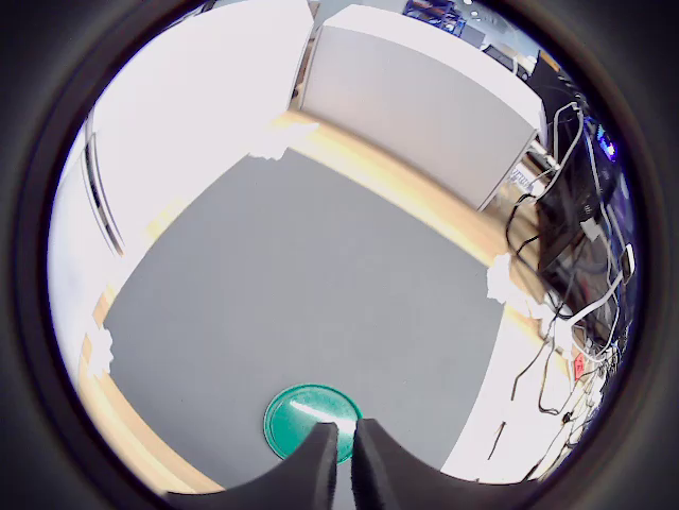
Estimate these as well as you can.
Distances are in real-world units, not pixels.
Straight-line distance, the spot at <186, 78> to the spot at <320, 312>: 29 centimetres.
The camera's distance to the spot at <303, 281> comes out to 29 centimetres.
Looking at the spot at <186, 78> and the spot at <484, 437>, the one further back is the spot at <484, 437>.
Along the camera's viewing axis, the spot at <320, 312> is 28 centimetres out.
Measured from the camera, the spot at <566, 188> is 33 centimetres away.
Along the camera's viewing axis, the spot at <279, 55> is 29 centimetres out.
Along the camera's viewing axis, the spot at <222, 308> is 26 centimetres out.
